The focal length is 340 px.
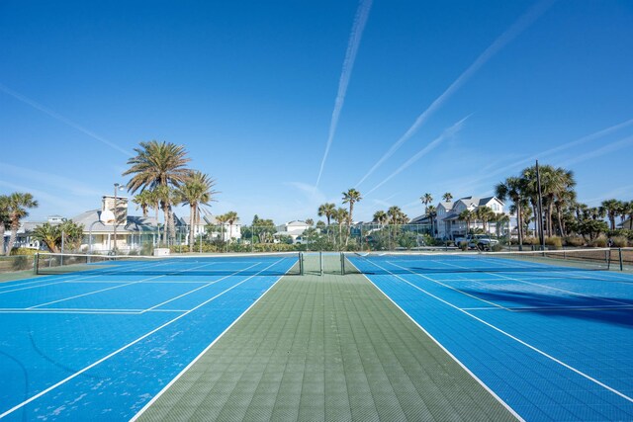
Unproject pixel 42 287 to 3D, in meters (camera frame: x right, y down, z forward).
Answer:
(-12.21, 3.39, 14.99)

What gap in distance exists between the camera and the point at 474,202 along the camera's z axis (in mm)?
64938

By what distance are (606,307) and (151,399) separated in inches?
477

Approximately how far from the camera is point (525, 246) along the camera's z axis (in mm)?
34438

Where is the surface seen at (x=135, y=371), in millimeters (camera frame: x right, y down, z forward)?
(-3036, 2680, 5637)

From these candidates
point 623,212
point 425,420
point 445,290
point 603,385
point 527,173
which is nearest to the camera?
point 425,420

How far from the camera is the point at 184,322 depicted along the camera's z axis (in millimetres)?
8703

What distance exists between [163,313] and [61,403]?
5.22 meters

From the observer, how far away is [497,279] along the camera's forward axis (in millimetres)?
16328

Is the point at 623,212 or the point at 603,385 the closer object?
the point at 603,385

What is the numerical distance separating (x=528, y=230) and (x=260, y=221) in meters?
53.9

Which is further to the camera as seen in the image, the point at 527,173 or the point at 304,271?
the point at 527,173

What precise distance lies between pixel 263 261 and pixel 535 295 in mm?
21265

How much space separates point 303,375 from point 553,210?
66.5 m

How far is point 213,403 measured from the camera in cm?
458

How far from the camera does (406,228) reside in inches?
1463

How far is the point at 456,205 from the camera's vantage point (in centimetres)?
6669

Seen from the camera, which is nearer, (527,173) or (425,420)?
(425,420)

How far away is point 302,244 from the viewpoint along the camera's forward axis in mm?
38688

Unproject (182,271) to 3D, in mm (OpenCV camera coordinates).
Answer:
(-8500, 3827, 21375)

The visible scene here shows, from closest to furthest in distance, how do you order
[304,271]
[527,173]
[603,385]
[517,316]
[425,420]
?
[425,420] → [603,385] → [517,316] → [304,271] → [527,173]

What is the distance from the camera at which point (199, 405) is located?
4.53 meters

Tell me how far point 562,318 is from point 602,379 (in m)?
4.13
